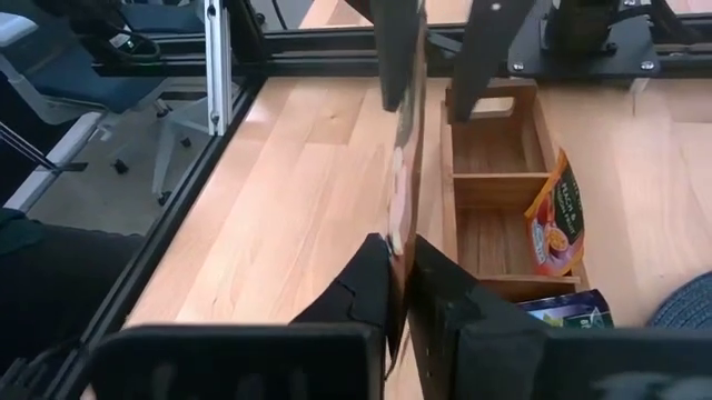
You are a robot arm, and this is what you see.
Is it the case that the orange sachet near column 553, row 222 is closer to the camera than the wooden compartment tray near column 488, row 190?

Yes

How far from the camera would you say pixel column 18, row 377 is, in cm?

25.1 cm

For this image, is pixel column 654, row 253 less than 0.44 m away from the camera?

Yes

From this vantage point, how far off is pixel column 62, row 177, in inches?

70.6 in

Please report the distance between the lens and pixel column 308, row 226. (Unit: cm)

32.0 cm

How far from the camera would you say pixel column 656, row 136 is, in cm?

30.5 cm

